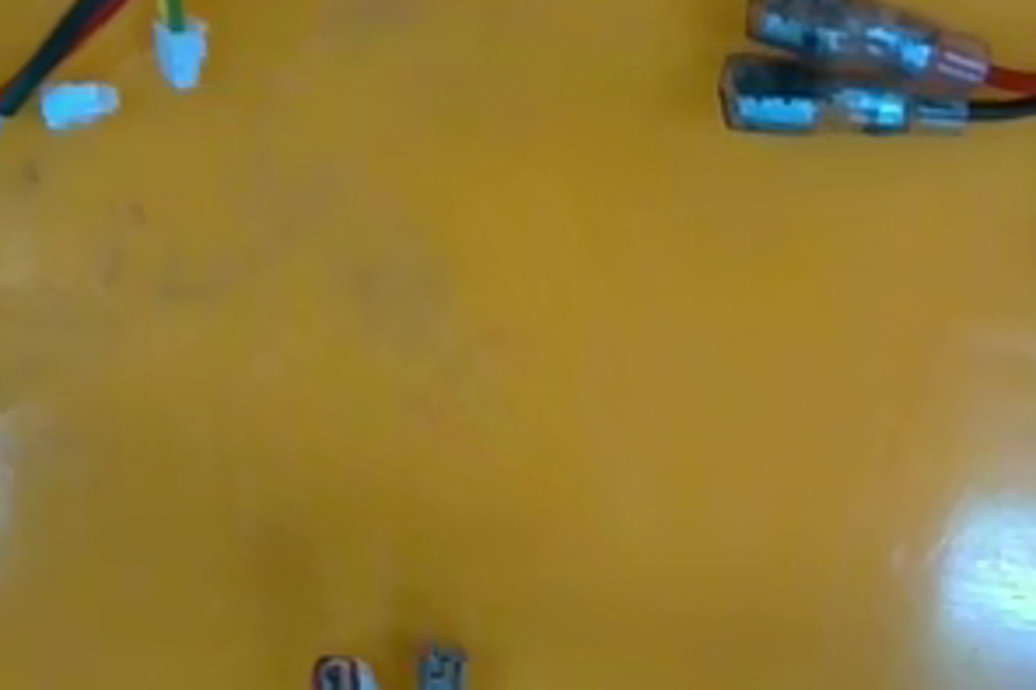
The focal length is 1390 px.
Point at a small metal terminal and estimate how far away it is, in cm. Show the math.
Pixel: (747, 92)
Endpoints: (722, 90), (969, 118)
Apparent size = √((969 − 722)² + (118 − 90)²) = 249 px
Actual size ≈ 2.3 cm
Depth = focal length × actual size ÷ apparent size = 1390 × 2.3 ÷ 249 = 12.8 cm
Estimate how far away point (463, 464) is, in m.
0.15
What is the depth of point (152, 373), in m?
0.14
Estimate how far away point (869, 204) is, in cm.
13.4
